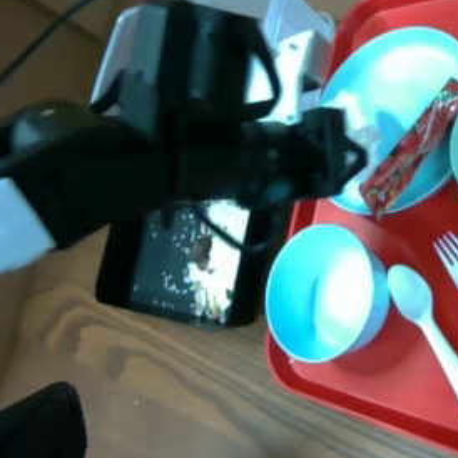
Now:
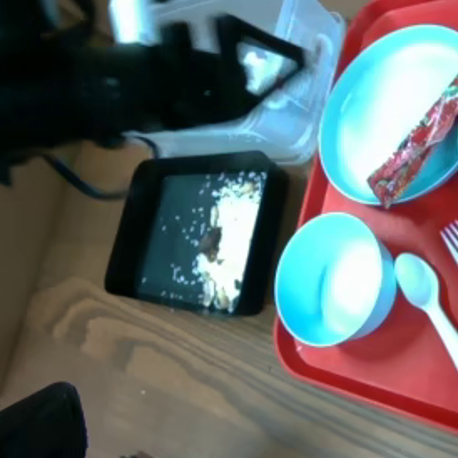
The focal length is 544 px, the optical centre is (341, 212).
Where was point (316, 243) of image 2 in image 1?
[307, 254]
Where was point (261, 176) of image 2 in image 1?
hidden
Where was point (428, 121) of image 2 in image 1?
[420, 127]
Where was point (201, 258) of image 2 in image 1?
[192, 266]
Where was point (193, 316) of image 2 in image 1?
[185, 326]
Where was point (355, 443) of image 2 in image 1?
out of view
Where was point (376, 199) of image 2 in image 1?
[368, 209]
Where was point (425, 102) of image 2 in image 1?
[416, 108]
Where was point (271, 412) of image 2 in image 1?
[265, 425]
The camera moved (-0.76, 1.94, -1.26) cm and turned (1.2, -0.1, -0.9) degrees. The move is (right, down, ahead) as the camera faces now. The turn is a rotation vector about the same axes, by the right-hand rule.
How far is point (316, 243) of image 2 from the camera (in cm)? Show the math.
Same point in image 1: (307, 254)
Lens distortion: small
With the camera's turn undone = (307, 254) rotated by (-1.2, 0.1, 0.9) degrees = (307, 265)
Parallax in y = 265 - 243 = 22 px
Pixels from centre = 265 - 212 = 53 px
Depth = (focal length · move down - pixels from centre · move ahead) / parallax = (544 · 1.94 - 53 · (-1.26)) / 22 = (1055.36 - (-66.78)) / 22 = 1122.14 / 22 = 51.0 cm
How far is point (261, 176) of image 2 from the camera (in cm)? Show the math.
Same point in image 1: hidden, so can't triangulate
Estimated depth ≈ 63.6 cm
